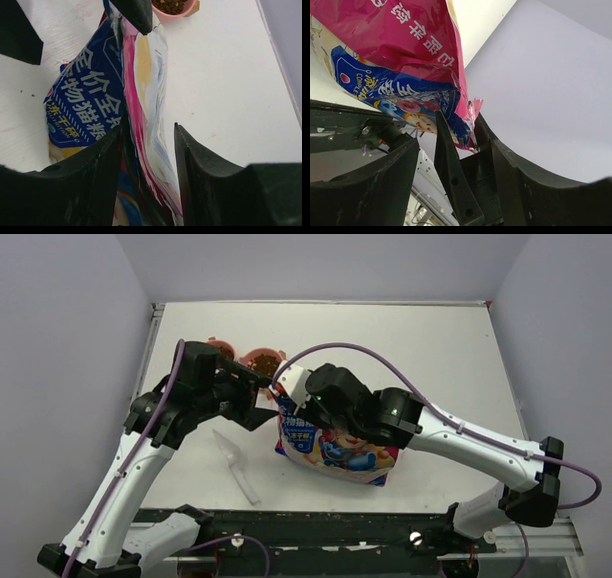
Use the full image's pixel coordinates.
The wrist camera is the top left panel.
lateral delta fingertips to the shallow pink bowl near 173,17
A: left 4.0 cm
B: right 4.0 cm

B

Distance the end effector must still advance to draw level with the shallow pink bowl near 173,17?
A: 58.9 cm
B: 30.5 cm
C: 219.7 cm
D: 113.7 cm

B

